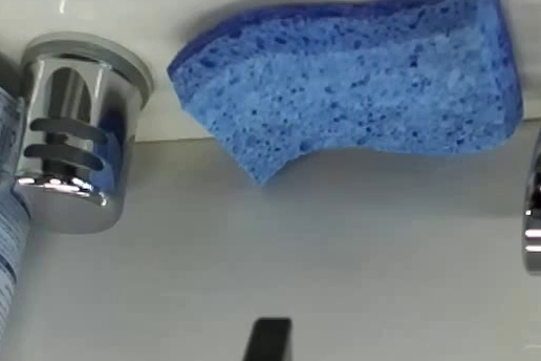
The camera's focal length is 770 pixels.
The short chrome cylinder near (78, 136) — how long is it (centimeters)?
Approx. 6.9cm
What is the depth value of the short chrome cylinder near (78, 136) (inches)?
Approx. 10.2in
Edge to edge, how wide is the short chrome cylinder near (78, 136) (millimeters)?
Approx. 35mm
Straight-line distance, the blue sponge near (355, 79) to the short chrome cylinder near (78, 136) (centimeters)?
Approx. 9.6cm
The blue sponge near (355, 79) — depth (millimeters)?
Approx. 255mm
